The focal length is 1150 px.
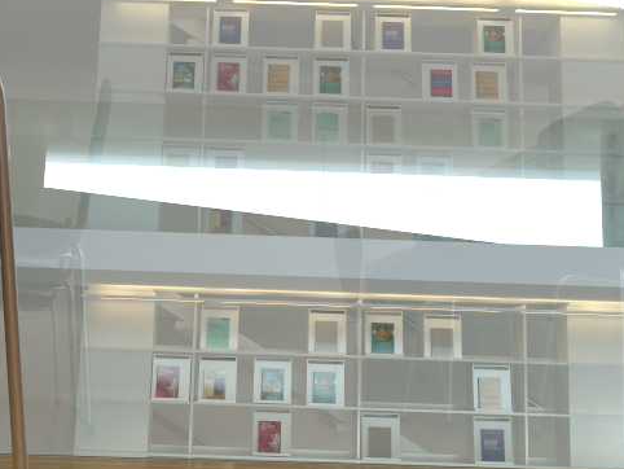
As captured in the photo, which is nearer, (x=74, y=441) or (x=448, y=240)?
(x=74, y=441)

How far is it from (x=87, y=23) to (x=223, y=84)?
0.21m

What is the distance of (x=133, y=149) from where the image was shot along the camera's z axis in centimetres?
159

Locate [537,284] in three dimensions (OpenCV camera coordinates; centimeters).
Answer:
(32, 7, 165)

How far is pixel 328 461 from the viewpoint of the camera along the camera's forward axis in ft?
5.18

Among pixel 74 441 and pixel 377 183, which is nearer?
pixel 74 441

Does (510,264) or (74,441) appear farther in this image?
(510,264)

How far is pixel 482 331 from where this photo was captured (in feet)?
5.35

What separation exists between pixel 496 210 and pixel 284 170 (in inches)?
12.2

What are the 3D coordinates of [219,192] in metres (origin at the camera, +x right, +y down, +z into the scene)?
(-0.13, -0.06, 1.60)

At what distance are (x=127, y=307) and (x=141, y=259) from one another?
68 millimetres

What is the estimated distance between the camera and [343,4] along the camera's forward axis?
166 cm

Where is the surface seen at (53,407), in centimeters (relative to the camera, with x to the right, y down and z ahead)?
(-34, 23, 153)

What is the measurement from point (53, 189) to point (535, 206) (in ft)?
2.24

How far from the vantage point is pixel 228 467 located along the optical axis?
1463mm

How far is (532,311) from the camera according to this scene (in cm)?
164

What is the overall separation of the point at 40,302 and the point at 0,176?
0.65 metres

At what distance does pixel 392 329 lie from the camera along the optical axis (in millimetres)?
1613

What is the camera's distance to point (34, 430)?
1.53 meters

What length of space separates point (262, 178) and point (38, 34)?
38 centimetres

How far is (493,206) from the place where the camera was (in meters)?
1.66
